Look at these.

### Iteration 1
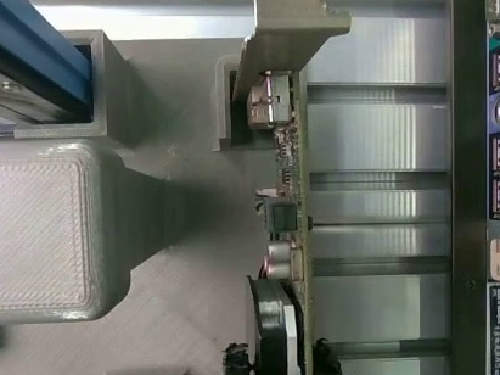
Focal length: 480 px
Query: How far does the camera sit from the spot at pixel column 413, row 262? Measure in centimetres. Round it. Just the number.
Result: 22
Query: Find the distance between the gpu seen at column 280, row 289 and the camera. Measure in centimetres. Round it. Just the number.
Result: 14
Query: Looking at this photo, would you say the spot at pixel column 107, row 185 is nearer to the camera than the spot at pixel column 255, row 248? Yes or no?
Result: yes

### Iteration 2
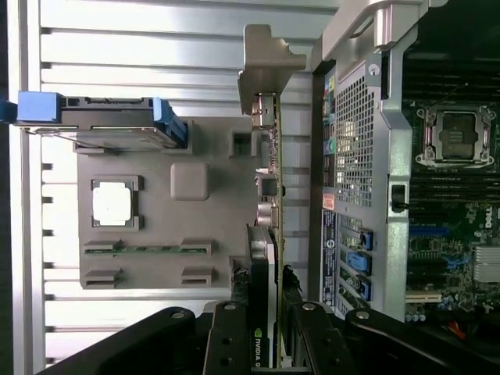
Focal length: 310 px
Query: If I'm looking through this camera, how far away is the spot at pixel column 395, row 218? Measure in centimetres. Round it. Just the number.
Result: 22

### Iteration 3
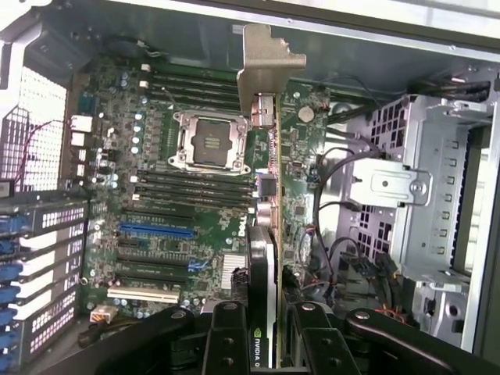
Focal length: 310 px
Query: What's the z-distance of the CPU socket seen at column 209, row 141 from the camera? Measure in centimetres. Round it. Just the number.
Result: 38
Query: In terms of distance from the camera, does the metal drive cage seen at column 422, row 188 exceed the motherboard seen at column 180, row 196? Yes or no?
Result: no
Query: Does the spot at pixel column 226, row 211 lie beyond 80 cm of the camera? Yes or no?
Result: no

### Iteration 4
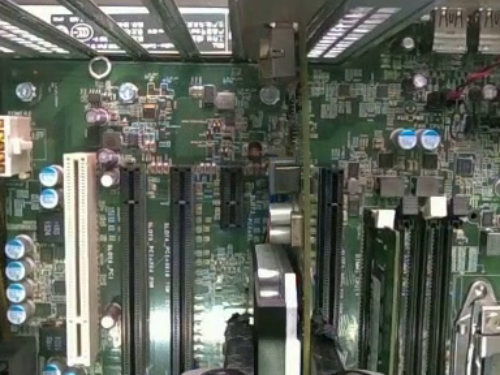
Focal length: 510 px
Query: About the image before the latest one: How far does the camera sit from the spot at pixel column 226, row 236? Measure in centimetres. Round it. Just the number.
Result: 39

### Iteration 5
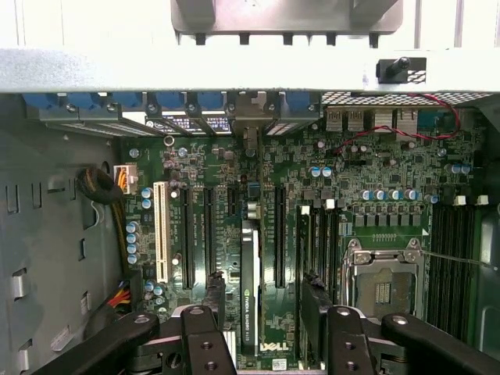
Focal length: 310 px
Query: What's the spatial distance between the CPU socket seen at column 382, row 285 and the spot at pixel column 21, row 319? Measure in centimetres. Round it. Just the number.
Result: 27
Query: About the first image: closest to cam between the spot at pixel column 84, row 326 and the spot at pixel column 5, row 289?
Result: spot at pixel column 5, row 289
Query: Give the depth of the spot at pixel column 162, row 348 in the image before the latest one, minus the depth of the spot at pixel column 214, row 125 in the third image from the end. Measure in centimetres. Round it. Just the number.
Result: -16
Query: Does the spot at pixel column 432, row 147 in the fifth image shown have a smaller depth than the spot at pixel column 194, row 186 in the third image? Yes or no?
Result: yes
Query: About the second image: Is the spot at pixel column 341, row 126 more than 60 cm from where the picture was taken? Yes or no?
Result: no
